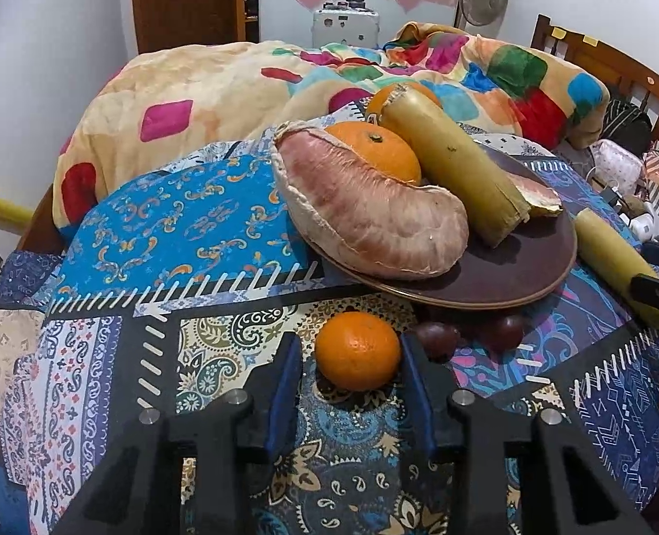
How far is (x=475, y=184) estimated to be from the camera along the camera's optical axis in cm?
14.2

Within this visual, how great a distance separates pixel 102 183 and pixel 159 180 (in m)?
0.33

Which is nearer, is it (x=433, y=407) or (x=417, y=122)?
(x=433, y=407)

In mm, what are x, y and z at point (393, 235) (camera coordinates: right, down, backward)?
(26, -13, -121)

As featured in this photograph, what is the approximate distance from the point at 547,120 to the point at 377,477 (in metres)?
0.69

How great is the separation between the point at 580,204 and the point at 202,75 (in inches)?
26.45

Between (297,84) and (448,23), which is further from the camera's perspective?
(448,23)

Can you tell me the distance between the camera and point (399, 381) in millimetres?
120

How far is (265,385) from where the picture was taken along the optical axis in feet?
0.29

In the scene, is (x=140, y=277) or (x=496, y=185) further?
(x=140, y=277)

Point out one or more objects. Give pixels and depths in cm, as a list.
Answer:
- bed (194,223): 18.9 cm
- loose orange (358,350): 10.3 cm
- brown plate (512,262): 15.1 cm

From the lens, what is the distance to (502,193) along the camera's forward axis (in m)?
0.14

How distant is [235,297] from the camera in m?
0.15

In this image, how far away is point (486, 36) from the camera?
131.6cm

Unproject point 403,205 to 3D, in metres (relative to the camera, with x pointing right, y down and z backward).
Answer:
(0.032, -0.026, -0.124)

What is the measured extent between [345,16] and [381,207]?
1.68 m

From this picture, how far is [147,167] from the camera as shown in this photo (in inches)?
15.10

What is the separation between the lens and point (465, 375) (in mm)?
118
